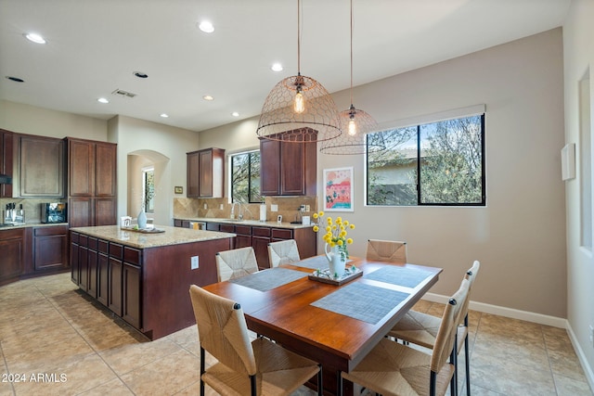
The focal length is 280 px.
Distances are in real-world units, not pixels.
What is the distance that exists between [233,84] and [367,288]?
144 inches

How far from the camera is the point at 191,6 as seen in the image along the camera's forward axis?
8.15 ft

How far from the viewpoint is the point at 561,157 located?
2703mm

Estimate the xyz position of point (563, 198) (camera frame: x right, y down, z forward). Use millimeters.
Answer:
(2639, 0, 2754)

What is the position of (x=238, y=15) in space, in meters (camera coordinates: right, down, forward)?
(-0.55, -1.72, 2.62)

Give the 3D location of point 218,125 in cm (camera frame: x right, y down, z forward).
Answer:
(-184, -170, 654)

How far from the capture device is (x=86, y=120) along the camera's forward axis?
5672mm

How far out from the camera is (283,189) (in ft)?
15.9

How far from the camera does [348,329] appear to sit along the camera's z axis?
1214mm

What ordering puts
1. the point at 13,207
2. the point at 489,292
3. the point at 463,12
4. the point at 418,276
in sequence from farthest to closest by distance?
the point at 13,207
the point at 489,292
the point at 463,12
the point at 418,276

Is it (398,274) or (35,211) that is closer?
(398,274)

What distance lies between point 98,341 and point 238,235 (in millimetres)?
2613

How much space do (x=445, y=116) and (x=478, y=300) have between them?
2196 mm

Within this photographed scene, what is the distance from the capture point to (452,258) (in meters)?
3.35

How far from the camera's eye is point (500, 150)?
3.08 m

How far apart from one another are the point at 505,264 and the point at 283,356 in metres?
2.79

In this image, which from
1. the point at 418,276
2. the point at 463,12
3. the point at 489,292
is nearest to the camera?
the point at 418,276

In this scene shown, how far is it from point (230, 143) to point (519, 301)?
559cm

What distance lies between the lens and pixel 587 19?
6.61 feet

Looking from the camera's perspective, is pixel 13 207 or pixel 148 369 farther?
pixel 13 207

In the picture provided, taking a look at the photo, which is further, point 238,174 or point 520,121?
point 238,174

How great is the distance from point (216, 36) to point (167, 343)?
3.10 metres

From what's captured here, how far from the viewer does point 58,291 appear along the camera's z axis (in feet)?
13.0
